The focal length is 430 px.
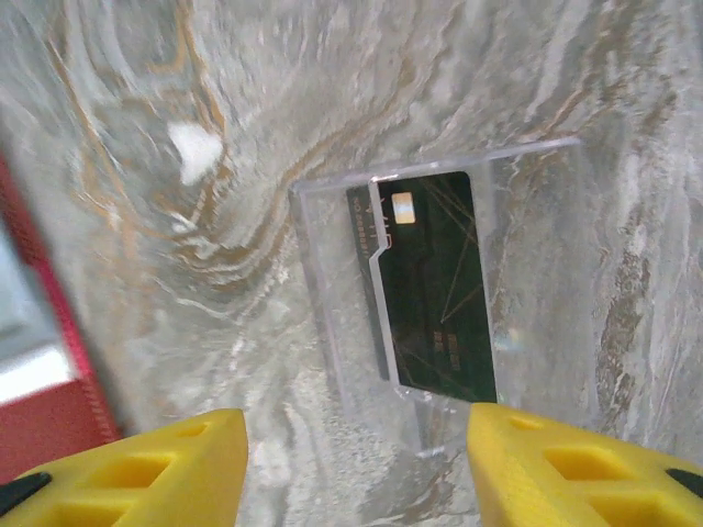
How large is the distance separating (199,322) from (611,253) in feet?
0.702

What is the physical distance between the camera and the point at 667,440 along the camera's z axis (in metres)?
0.275

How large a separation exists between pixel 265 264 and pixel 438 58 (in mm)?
114

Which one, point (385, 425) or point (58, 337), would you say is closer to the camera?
point (58, 337)

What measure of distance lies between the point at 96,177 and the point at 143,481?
0.373 ft

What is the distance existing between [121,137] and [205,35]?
47 millimetres

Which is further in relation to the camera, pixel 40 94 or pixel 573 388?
pixel 573 388

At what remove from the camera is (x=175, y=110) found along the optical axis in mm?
152

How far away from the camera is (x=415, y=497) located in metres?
0.215

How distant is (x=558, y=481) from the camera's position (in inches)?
2.37

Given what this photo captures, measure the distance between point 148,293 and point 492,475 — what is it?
13.2 cm

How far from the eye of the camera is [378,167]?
0.593 feet

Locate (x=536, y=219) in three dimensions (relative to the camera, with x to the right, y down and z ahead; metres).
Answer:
(0.091, -0.022, 0.212)

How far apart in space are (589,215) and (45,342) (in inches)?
9.83

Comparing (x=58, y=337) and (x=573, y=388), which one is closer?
(x=58, y=337)

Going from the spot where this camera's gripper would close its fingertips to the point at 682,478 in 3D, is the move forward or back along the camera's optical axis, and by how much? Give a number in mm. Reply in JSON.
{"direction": "back", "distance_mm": 33}

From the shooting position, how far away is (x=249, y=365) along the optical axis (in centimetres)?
17.6

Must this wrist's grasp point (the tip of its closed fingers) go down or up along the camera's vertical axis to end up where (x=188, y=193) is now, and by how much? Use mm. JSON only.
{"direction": "up", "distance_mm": 61}

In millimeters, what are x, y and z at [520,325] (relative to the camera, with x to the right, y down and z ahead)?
(86, 32, 220)

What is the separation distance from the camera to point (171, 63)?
0.149 metres

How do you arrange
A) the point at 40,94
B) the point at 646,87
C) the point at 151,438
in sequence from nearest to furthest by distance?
1. the point at 151,438
2. the point at 40,94
3. the point at 646,87

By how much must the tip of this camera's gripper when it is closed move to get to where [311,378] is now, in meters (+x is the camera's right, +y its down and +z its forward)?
(-0.019, 0.014, 0.092)

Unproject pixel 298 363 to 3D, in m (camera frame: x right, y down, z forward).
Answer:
(-0.023, 0.043, 0.183)

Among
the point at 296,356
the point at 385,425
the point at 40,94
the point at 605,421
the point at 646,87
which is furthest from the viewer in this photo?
the point at 605,421

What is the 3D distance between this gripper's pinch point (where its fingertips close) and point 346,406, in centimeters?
10.4

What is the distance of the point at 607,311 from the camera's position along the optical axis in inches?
9.44

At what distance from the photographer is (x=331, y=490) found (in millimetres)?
198
